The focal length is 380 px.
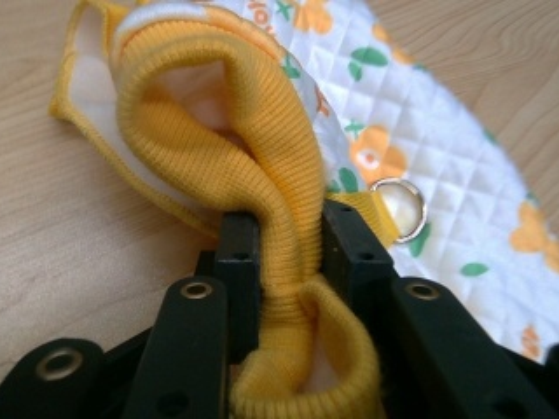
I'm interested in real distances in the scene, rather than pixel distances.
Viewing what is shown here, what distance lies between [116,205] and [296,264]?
7.8cm

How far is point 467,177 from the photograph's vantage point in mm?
140

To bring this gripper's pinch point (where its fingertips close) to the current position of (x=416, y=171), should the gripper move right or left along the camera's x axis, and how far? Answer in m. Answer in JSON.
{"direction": "right", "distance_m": 0.050}

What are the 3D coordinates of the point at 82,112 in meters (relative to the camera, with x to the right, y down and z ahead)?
(-0.055, -0.027, 0.101)

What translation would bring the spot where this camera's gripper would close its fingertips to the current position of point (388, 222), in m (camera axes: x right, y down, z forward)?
(0.039, -0.003, 0.027)

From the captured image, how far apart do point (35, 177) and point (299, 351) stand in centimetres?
11.4

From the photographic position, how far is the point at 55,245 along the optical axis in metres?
0.12

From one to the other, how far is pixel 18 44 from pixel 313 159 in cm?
14.5

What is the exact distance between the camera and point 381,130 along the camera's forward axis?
15.1 cm

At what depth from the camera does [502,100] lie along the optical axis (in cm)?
21.7

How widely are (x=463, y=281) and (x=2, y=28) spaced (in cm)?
20.8

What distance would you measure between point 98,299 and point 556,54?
294 mm

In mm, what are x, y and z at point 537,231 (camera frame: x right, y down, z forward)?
(87, 7, 136)

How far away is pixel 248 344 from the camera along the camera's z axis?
0.08 meters

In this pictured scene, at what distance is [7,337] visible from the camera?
0.359 ft

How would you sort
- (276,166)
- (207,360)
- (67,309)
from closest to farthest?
(207,360) → (276,166) → (67,309)

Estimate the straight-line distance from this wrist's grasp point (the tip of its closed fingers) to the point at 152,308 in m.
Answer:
0.05

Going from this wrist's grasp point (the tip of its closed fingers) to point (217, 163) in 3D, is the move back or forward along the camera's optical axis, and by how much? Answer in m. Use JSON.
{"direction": "back", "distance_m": 0.024}

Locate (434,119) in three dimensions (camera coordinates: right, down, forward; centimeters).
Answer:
(5.6, -3.3, 14.3)

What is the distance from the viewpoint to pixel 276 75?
0.09 m

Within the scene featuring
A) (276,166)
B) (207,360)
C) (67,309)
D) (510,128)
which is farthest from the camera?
(510,128)

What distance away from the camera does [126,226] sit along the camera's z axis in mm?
133

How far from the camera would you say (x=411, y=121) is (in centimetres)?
14.4

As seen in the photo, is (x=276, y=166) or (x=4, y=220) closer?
(x=276, y=166)

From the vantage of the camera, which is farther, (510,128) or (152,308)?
(510,128)

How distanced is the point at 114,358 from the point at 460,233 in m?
0.12
